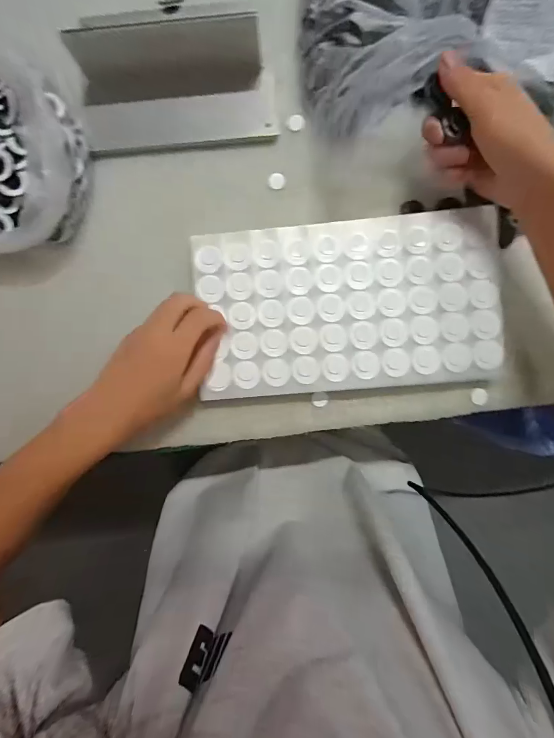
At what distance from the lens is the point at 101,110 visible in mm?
368

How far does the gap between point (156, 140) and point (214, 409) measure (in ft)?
1.04

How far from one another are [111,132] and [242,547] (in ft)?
1.56

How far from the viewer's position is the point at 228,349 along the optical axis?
34.4 cm

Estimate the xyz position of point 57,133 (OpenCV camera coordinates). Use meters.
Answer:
(-0.204, -0.220, 0.328)

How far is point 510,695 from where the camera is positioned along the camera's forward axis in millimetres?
213

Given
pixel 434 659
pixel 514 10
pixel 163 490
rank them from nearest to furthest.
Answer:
pixel 434 659, pixel 514 10, pixel 163 490

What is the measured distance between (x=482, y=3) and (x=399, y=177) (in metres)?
0.17

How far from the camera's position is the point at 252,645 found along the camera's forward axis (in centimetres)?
24.2

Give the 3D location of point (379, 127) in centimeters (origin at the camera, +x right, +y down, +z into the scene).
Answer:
(9.3, -21.8, 31.7)

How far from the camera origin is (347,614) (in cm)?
27.4

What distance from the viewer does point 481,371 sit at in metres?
0.34

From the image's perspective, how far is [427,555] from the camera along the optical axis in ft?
1.32

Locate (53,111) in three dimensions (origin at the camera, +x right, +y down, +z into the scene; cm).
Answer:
(-21.3, -24.6, 33.5)

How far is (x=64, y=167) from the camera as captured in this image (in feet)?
1.07

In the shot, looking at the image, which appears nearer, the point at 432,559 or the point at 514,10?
the point at 514,10

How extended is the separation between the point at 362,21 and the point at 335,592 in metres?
0.52

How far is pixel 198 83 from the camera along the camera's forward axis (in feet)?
1.14

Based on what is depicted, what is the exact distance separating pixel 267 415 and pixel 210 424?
60 mm

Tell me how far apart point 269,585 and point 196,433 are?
0.16 meters

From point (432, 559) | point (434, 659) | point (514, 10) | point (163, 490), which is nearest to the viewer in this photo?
point (434, 659)

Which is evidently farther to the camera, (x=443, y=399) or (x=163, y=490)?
(x=163, y=490)
